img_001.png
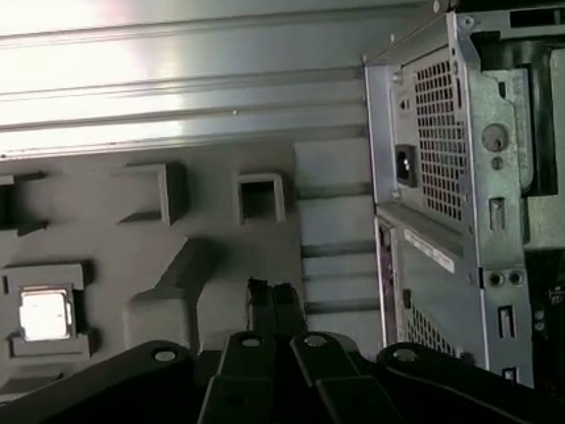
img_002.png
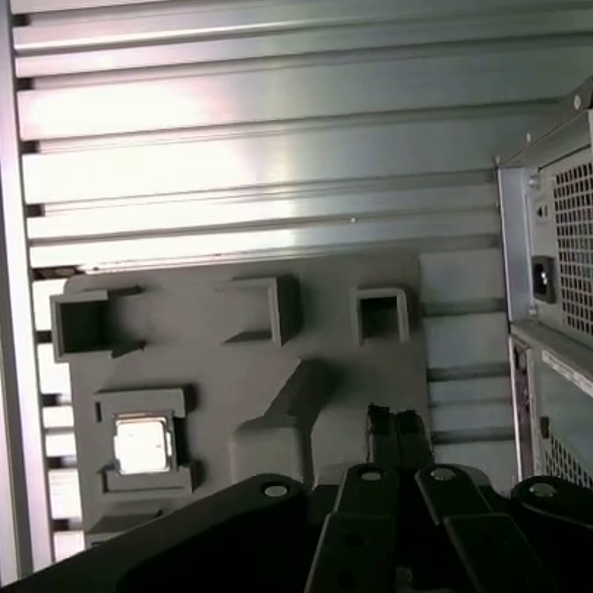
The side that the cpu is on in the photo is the left.
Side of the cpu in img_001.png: left.
